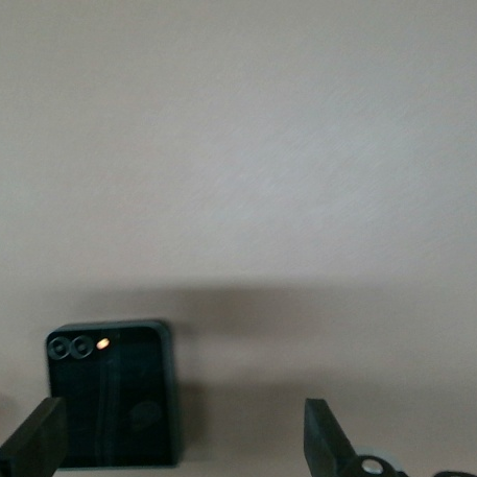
Q: Distance of the phone @ <111, 370> from the gripper fingertips?
A: around 6.9 centimeters
